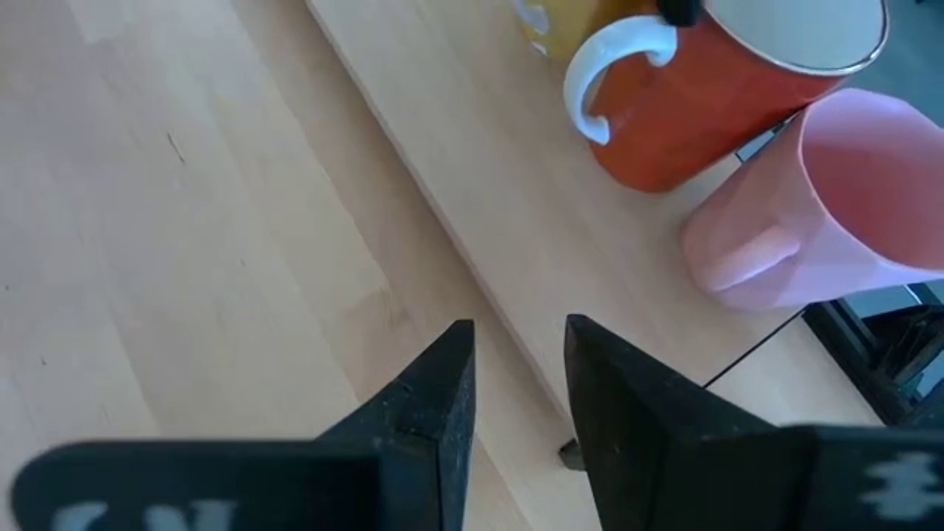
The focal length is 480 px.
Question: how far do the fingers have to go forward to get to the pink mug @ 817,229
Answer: 0.089 meters

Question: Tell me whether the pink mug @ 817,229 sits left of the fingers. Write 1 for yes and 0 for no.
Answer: 0

